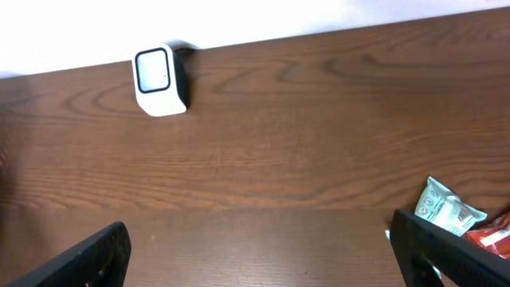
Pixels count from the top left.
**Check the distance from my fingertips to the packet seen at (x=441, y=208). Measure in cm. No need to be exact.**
41 cm

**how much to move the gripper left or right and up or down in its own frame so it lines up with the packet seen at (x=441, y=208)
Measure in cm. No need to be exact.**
right: 28 cm, then down: 18 cm

